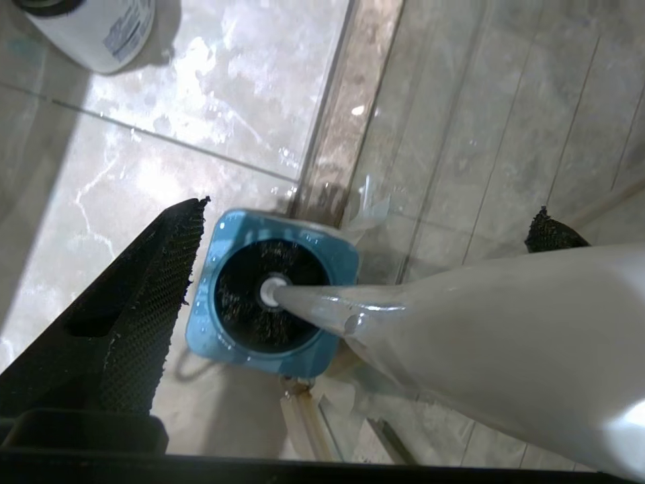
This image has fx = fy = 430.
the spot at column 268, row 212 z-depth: 456 millimeters
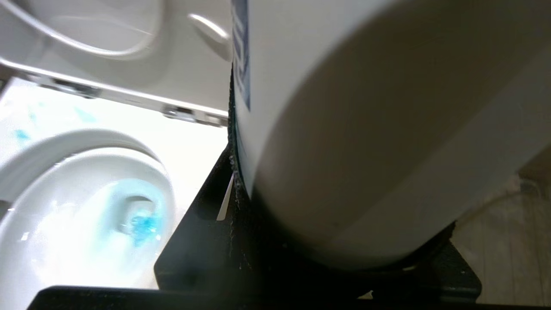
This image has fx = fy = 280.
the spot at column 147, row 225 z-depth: 569 millimeters
